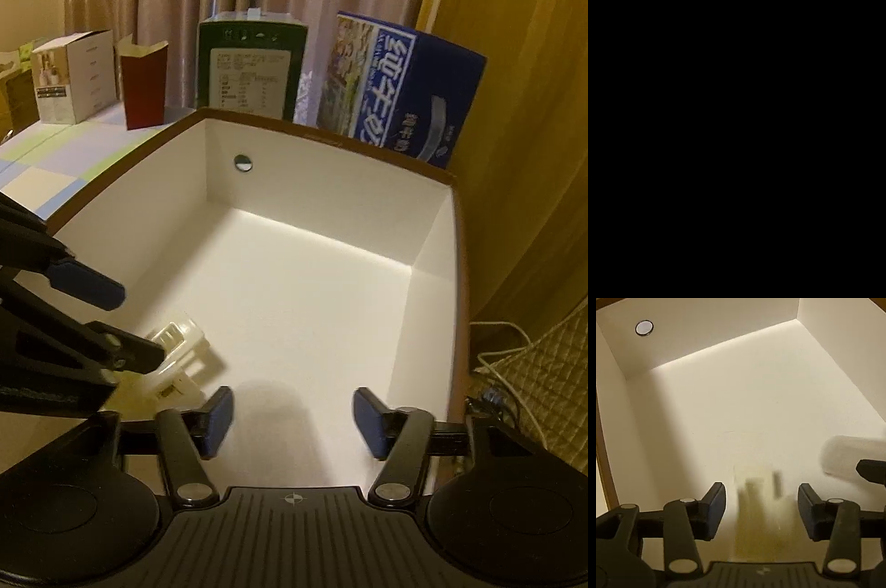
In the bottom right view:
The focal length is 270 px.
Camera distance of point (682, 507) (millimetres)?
Approx. 100 millimetres.
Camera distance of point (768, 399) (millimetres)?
Approx. 285 millimetres.
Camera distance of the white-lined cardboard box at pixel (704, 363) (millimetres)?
Approx. 310 millimetres.
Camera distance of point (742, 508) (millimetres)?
Approx. 234 millimetres.
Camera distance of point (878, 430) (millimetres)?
Approx. 262 millimetres.
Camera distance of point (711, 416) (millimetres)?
Approx. 278 millimetres.
